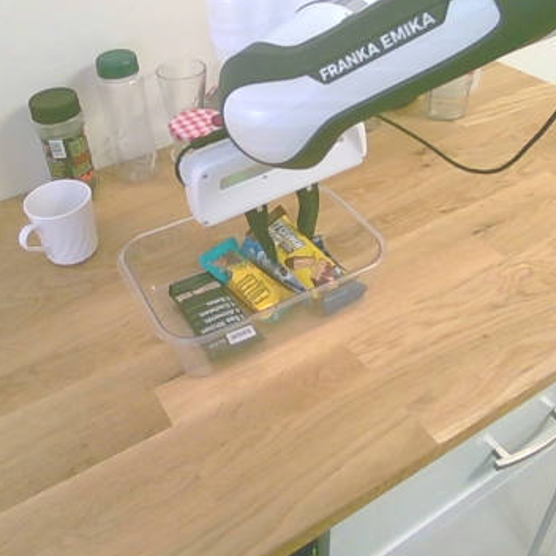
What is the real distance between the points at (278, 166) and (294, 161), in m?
0.01
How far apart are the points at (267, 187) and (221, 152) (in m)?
0.07
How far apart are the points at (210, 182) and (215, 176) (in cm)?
0.8
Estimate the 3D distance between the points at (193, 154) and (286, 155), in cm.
17.4
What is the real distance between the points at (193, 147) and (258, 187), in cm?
8.4
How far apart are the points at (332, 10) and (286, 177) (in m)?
0.21
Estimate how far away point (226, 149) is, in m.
0.61
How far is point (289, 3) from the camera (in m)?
0.50
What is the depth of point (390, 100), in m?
0.38
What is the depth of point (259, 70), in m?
0.42
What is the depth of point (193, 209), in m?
0.63
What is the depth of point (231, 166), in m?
0.61
